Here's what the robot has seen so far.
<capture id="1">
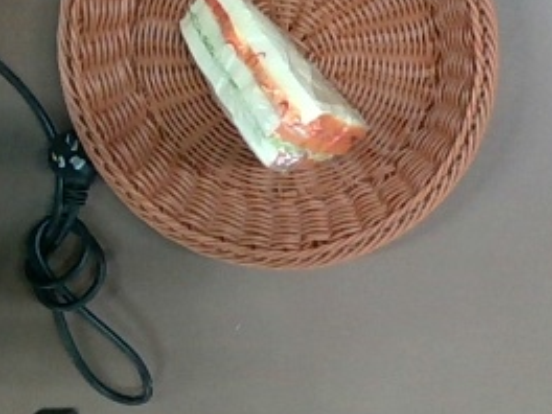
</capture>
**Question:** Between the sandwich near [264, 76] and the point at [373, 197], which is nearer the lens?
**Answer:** the sandwich near [264, 76]

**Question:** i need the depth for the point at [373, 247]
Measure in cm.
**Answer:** ~56.9 cm

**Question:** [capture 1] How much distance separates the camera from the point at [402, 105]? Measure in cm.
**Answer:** ~57.7 cm

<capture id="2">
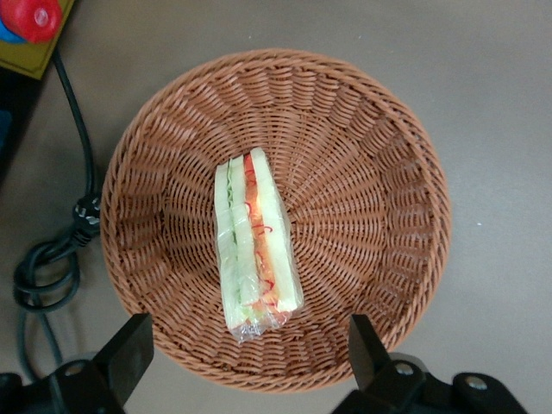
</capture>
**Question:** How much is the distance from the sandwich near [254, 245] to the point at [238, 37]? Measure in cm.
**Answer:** ~20.5 cm

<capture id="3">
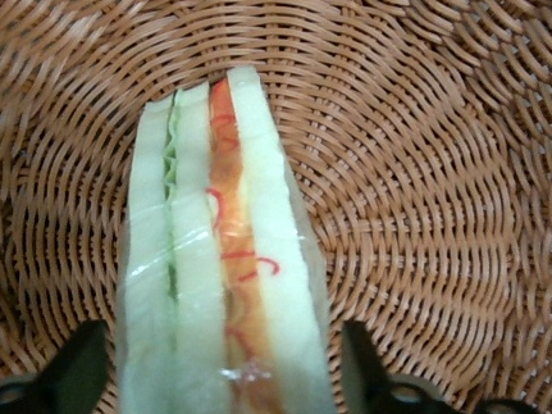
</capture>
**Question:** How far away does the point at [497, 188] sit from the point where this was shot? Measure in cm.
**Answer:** ~20.8 cm

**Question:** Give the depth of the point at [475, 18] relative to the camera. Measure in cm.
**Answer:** ~18.8 cm

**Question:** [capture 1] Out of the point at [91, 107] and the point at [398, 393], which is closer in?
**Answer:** the point at [91, 107]

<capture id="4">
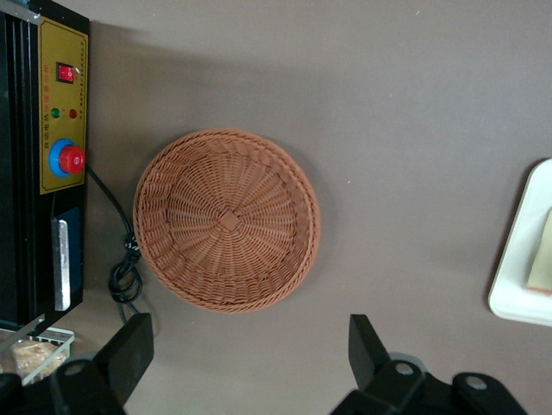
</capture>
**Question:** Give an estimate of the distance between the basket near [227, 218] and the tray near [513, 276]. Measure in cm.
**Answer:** ~47.4 cm

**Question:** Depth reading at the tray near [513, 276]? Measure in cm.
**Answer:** ~53.7 cm

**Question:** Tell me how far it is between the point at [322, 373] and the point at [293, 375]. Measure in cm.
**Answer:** ~5.4 cm

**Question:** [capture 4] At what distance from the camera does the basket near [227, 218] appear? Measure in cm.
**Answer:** ~55.2 cm

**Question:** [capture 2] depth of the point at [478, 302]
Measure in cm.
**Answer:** ~33.8 cm

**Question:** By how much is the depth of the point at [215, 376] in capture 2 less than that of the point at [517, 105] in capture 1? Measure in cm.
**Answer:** 28.0 cm

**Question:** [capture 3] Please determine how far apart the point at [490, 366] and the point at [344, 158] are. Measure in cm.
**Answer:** ~10.9 cm

